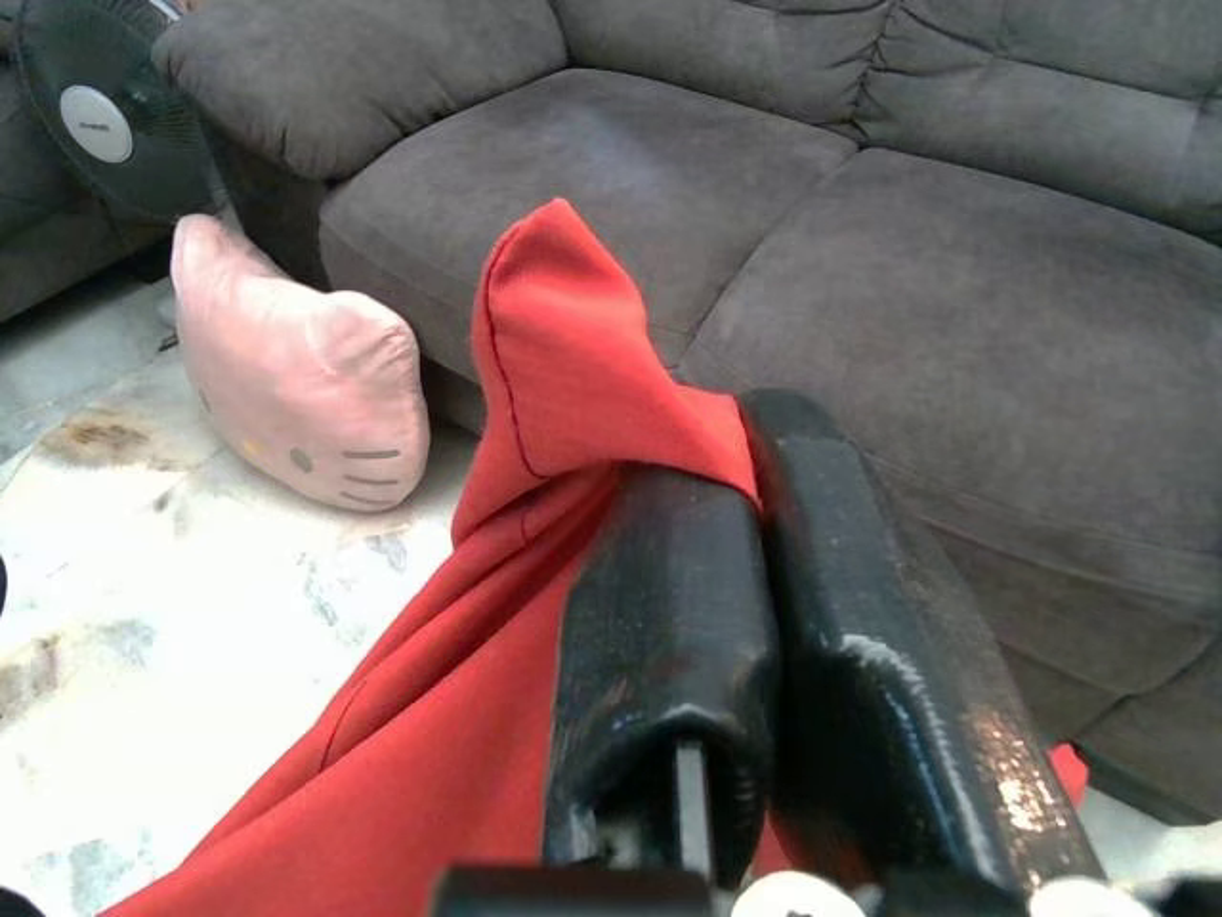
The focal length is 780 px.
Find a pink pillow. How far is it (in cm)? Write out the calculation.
Position in the image: (302, 373)
Edge pixels: (179, 316), (429, 443)
Apparent span = sqrt((429 - 179)^2 + (443 - 316)^2) = 280 px
Actual span ≈ 37.5 cm
Distance = focal length * actual span / apparent span = 780 * 37.5 / 280 = 104.5 cm
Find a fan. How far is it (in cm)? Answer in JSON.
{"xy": [117, 119], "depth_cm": 105.8}
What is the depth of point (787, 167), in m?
0.943
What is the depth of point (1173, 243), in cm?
86.9
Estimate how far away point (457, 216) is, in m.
0.878
